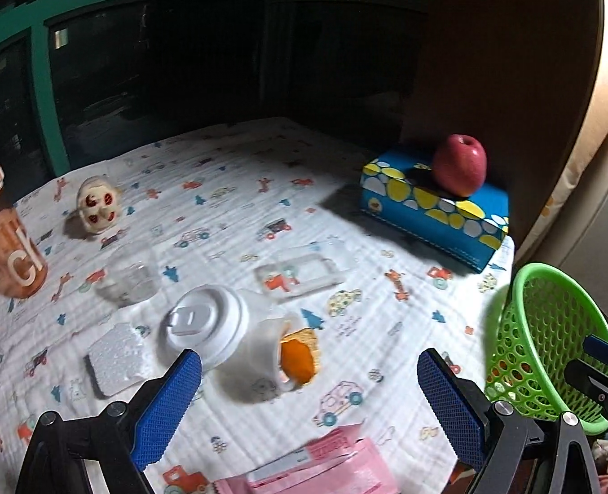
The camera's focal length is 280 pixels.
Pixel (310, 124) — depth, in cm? The camera sees pixel (310, 124) at a depth of 78.2 cm.
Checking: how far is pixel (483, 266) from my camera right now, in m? Pixel (483, 266) has a depth from the camera of 0.343 m.
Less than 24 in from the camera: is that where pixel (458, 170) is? yes
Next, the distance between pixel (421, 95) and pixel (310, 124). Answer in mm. In the real scene, pixel (421, 95) and pixel (310, 124) are separated by 419 mm, point to point.
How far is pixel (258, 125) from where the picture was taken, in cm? From where the picture was taken, pixel (258, 125) is about 71.0 cm away.
